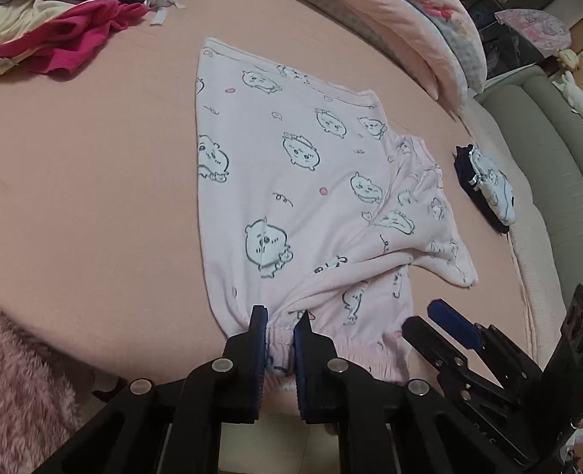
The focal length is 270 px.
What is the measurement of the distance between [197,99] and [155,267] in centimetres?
15.7

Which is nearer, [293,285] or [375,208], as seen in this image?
[293,285]

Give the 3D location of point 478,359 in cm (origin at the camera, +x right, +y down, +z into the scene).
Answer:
(27.0, 17.3, 27.9)

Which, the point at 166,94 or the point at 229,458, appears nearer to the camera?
the point at 229,458

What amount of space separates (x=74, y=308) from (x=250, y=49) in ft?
1.205

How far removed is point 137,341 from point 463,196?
0.546 meters

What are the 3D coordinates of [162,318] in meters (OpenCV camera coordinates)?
(-0.077, 0.049, 0.140)

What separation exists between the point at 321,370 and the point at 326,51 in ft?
1.715

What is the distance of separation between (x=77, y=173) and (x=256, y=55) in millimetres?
281

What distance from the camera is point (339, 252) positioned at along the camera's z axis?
202 mm

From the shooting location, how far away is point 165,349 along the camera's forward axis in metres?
0.133

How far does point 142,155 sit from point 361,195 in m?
0.195

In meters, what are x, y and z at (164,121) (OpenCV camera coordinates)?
(-0.106, -0.098, 0.190)

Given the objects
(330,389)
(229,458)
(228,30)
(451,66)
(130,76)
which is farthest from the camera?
(451,66)

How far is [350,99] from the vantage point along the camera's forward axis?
0.335 meters

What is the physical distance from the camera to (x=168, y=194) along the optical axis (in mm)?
171

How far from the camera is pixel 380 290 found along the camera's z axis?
8.47 inches

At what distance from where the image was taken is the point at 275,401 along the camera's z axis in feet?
0.480

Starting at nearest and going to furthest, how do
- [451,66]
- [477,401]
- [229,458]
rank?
[477,401]
[229,458]
[451,66]

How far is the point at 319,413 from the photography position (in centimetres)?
6.7

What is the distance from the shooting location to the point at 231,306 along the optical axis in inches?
6.18

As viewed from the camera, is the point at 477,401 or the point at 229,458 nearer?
the point at 477,401

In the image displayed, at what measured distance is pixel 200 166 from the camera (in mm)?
184
